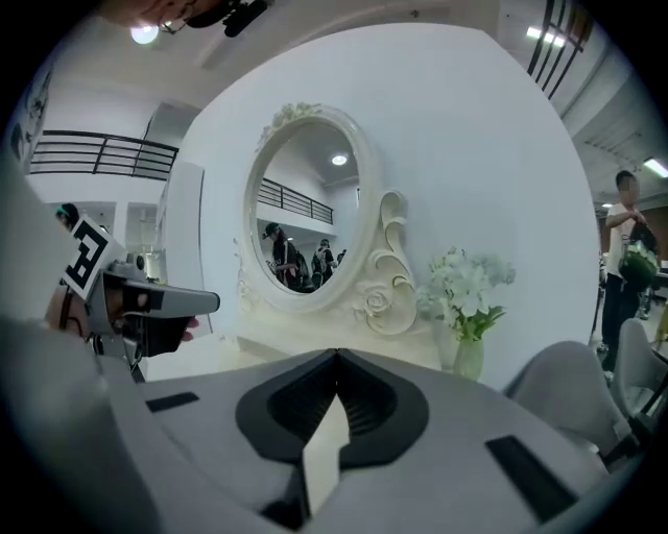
depth from camera for the point at (360, 237)
Give it in meters. Roughly is fine. Tell me briefly.
Roughly 0.33 m from the viewpoint.
Straight-line distance, the point at (448, 318) to the point at (444, 272) in meters? Roughly is fine. Tell me briefly.
0.07 m
Estimate the distance that separates the point at (479, 318) and the point at (360, 237). Give it in meters. Roughly is fine. Tell me briefly.
Roughly 0.26 m.
I'm trying to tell which is farther from the camera, the point at (479, 318) or the point at (461, 144). Tell me briefly.
The point at (461, 144) sits farther back.
depth from camera for the point at (383, 294)
Give it in meters. Roughly is fine. Tell me briefly.
Close to 0.32 m.
Range to the point at (444, 272) in meters? Roughly is fine. Tell me briefly.
0.21 m from the camera.
Please report the distance between the lens and the point at (448, 318). Give it in meters. Roughly is fine. Tell me briefly.
I'd estimate 0.18 m.
